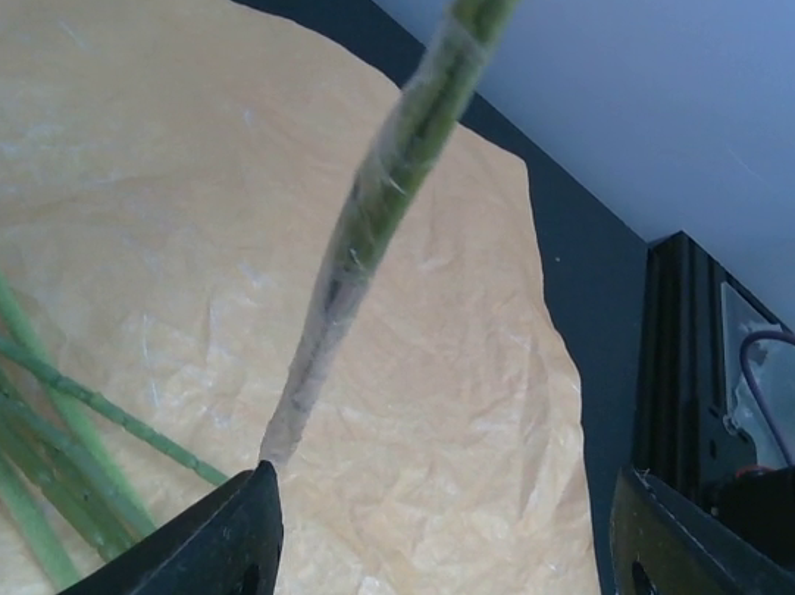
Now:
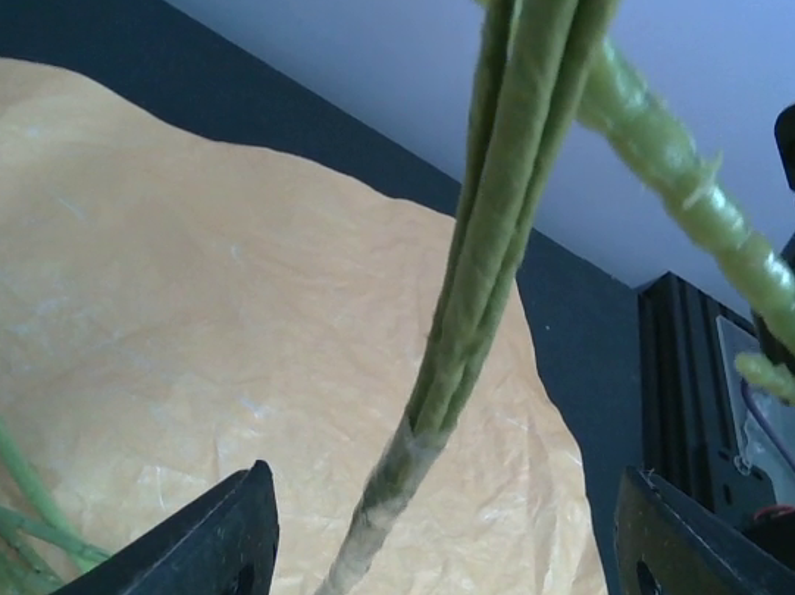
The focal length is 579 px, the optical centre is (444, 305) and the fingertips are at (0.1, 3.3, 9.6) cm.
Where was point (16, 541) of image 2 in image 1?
out of view
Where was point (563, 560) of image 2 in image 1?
[550, 482]
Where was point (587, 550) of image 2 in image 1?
[575, 476]
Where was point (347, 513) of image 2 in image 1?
[338, 399]
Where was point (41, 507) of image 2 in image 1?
[17, 330]
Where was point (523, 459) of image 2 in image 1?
[522, 377]
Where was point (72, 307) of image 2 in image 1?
[67, 138]
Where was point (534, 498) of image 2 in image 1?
[528, 417]
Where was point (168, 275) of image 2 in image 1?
[174, 127]
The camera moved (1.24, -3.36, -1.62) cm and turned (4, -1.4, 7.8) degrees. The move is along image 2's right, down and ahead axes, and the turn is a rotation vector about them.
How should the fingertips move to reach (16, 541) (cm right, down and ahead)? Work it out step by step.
Same point in image 1: out of view, so can't triangulate
Depth by eye ≈ 20.2 cm
Right of the camera ≈ -15.2 cm
Down from the camera ≈ 8.4 cm
Offset = (right, down, depth) - fingertips = (-15.2, 8.4, 20.2) - (0.1, 3.3, 9.6) = (-15.3, 5.1, 10.6) cm
Between the fingers? no
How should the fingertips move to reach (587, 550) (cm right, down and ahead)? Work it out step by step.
Same point in image 1: (575, 476)
Lens distortion: small
With the camera's turn undone = (575, 476) rotated by (-4, 1.4, -7.8) degrees = (619, 501)
Disparity in y = 501 - 550 = -49 px
Pixels from centre = 501 - 305 = 196 px
Depth = (focal length · move down - pixels from centre · move ahead) / disparity = (579 · (-3.36) - 196 · (-1.62)) / (-49) = (-1945.44 - (-317.52)) / (-49) = -1627.92 / (-49) = 33.2 cm
Right of the camera = (x - centre x) · depth / focal length = (587 - 444) · 33.2 / 579 = 8.2 cm
Down from the camera = (y - centre y) · depth / focal length = (550 - 305) · 33.2 / 579 = 14.0 cm
Offset = (right, down, depth) - fingertips = (8.2, 14.0, 33.2) - (0.1, 3.3, 9.6) = (8.1, 10.7, 23.6) cm
Between the fingers? no
